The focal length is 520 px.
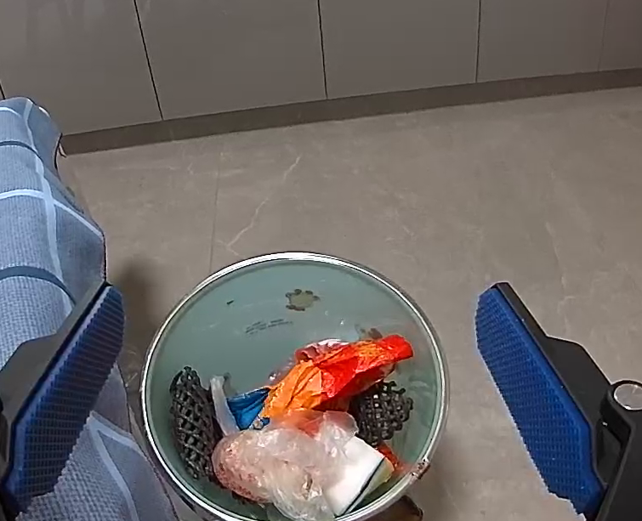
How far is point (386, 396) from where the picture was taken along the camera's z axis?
420 mm

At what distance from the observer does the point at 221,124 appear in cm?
130.1

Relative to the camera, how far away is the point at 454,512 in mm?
640

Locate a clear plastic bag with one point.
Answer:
[288,461]

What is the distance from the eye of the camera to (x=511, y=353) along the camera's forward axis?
0.102 m

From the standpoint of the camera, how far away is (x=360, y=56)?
120.2 cm

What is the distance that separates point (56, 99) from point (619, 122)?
59.60 inches

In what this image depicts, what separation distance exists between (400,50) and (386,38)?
0.048m

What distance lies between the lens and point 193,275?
3.275 ft

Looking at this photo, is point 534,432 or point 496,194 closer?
point 534,432

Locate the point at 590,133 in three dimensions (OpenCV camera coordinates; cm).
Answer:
(71.3, -30.1, 122.2)

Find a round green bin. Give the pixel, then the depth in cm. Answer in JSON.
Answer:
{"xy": [271, 317], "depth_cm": 47.2}

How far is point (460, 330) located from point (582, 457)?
81.7 centimetres

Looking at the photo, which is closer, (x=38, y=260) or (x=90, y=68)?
(x=38, y=260)

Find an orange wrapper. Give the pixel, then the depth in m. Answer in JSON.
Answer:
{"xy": [339, 368], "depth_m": 0.391}

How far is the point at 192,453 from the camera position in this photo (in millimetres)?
365

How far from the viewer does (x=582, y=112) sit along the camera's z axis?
1.290m

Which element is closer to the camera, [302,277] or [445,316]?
[302,277]

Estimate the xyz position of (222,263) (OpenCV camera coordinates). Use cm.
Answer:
(-19.2, 0.7, 101.9)
